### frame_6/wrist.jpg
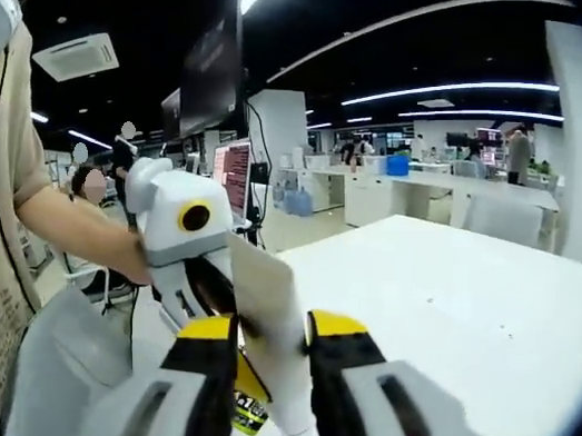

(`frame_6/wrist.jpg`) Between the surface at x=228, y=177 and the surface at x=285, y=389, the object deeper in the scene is the surface at x=228, y=177.
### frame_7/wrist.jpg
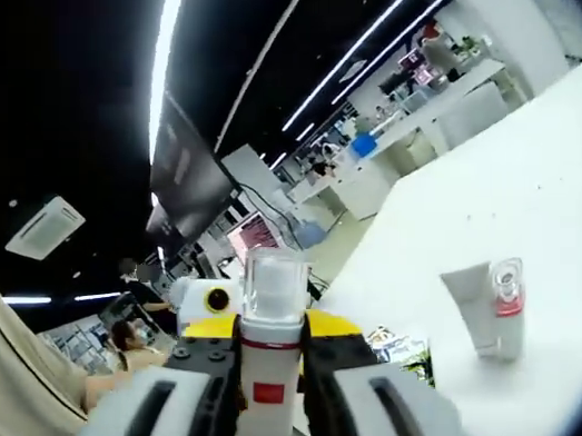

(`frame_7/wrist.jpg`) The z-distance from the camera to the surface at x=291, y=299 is 0.100m.
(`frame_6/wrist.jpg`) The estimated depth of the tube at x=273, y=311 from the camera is 0.096m.
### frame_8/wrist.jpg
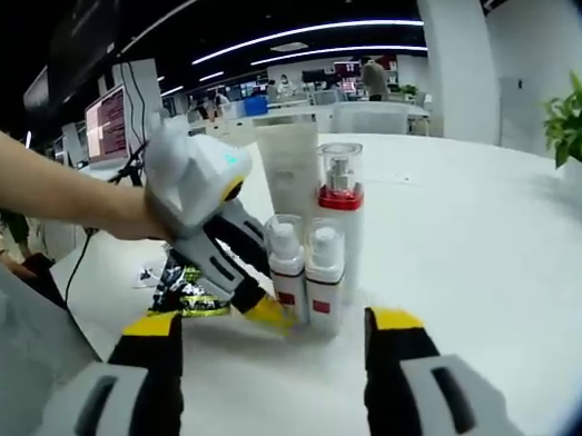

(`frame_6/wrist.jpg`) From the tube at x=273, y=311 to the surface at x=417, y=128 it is 5.818m.
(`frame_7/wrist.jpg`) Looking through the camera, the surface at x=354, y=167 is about 2.792m away.
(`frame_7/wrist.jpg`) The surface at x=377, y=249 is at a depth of 0.763m.
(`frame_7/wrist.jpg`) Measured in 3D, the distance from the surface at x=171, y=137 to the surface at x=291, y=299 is 0.652m.
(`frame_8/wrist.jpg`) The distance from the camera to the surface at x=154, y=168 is 0.138m.
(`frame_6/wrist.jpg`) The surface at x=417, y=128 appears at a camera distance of 4.608m.
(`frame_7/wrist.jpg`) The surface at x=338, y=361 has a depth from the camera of 0.065m.
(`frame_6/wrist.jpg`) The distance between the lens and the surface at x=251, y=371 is 0.118m.
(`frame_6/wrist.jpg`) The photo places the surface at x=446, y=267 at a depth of 0.562m.
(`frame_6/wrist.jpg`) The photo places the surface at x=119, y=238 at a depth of 0.194m.
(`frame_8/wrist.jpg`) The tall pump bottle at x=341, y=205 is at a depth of 0.189m.
